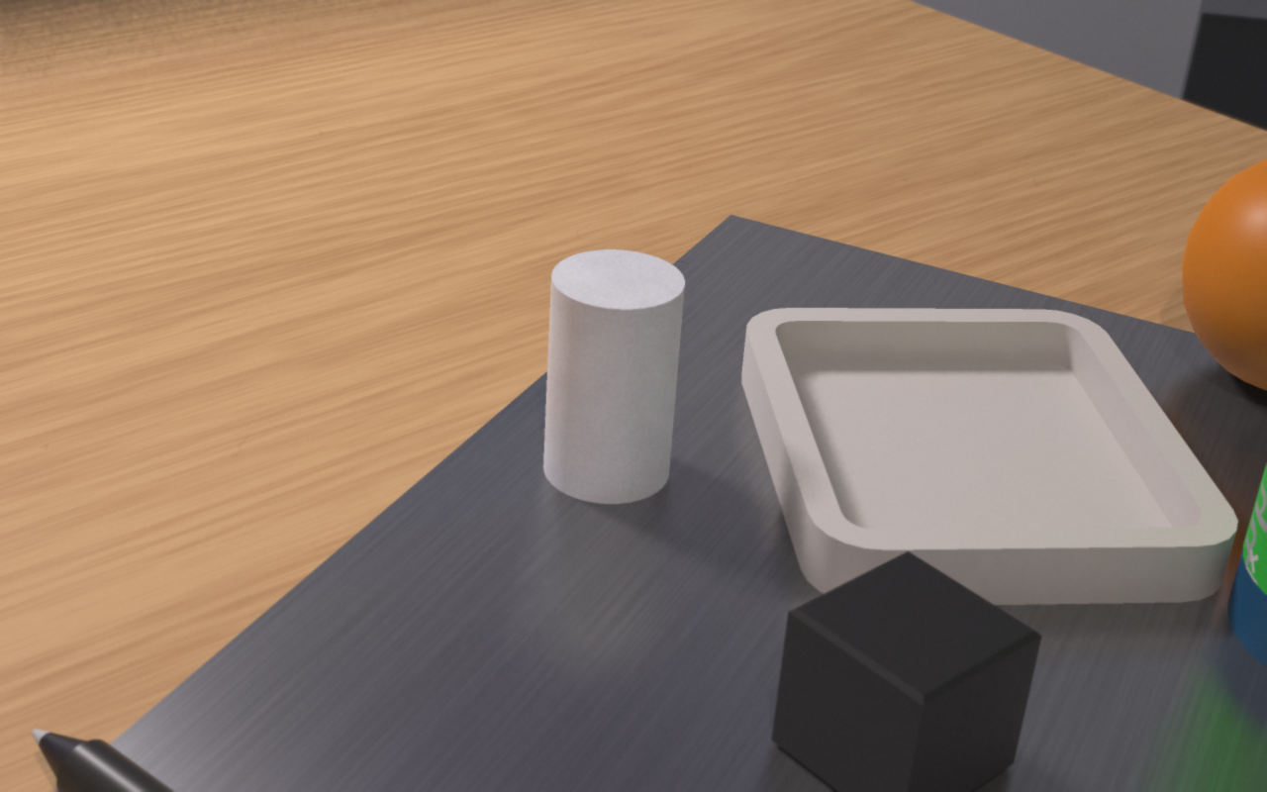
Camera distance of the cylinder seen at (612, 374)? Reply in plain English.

About 384 millimeters.

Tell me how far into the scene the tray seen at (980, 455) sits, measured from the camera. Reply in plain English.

Roughly 424 millimeters.

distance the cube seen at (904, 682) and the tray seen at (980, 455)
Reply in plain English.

Best guess: 133 millimeters.

